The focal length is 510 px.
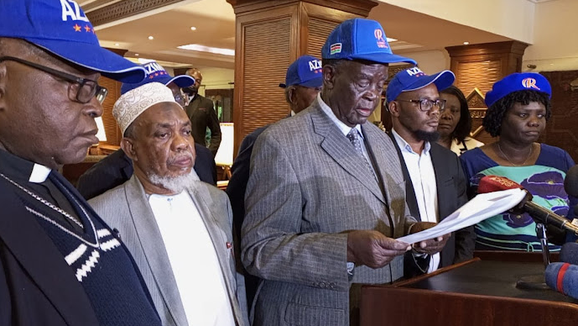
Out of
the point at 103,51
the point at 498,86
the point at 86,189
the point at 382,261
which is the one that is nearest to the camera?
the point at 103,51

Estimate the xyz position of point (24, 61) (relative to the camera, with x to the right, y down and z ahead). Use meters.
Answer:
(-0.43, -0.16, 0.82)

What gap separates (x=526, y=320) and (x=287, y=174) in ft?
2.45

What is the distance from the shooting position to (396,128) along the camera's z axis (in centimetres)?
250

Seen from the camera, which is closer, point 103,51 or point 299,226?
point 103,51

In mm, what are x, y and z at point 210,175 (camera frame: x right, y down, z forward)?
(-375, 58, 2404)

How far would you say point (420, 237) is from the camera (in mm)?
1157

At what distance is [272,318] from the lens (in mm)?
1566

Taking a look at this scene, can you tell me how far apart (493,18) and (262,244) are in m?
6.52

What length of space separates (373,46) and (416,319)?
87 centimetres

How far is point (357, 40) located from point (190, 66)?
14994 mm

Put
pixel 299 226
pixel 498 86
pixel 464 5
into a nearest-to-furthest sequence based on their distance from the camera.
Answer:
pixel 299 226, pixel 498 86, pixel 464 5

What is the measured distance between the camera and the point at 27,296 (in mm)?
694

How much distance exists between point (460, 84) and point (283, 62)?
411 cm

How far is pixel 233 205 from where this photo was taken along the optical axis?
209 centimetres

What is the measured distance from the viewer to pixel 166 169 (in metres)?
1.68

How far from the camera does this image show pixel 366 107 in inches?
63.7

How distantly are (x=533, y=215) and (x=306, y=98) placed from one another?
184cm

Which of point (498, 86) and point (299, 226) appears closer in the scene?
point (299, 226)

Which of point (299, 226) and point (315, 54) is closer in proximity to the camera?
point (299, 226)

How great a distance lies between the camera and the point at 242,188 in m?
2.08

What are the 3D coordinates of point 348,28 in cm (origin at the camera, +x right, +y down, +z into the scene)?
(19, -42, 160)

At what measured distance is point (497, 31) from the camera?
7.02 m
